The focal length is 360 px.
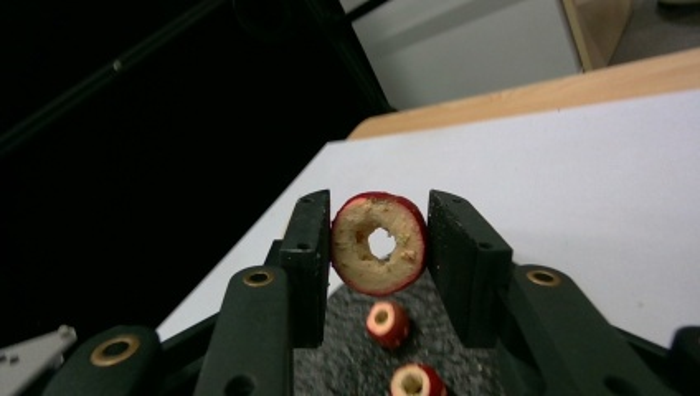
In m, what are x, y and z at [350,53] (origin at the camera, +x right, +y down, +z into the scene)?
(0.006, -0.631, 1.569)

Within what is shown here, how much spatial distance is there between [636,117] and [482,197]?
0.132 m

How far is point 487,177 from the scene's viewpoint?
340mm

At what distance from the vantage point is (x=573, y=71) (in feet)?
4.356

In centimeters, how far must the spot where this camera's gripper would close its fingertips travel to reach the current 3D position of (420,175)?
30.9

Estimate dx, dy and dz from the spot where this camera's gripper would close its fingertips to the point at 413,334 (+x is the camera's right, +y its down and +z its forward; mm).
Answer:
(36, 88, 136)

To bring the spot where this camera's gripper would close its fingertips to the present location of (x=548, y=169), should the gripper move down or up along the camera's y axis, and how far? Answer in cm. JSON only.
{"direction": "up", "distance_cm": 3.1}

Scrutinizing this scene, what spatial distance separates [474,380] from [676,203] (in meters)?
0.164

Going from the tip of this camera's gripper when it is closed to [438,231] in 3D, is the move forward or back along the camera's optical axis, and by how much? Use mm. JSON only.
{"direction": "back", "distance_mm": 20}

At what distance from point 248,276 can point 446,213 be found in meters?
0.048

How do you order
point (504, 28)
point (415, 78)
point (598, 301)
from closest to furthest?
1. point (598, 301)
2. point (504, 28)
3. point (415, 78)

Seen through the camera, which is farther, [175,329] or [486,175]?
[175,329]

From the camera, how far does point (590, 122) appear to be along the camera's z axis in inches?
12.24

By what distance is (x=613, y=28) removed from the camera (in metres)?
1.441

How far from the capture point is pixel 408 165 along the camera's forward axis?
443mm

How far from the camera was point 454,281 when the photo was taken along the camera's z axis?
0.082 metres

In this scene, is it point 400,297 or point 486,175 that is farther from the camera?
point 486,175

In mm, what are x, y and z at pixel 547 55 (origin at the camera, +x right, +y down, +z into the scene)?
(744, -536, 1340)

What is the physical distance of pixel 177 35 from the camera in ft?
4.072

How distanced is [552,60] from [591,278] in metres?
1.404

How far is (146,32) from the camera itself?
3.930 ft

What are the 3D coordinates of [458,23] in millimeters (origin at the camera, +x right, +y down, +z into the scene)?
(439, -702, 1443)

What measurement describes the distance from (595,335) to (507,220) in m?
0.252

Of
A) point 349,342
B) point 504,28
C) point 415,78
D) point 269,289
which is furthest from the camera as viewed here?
point 415,78

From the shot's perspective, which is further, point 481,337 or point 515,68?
point 515,68

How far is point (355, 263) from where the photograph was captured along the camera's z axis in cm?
8.7

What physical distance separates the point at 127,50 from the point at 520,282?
1.427m
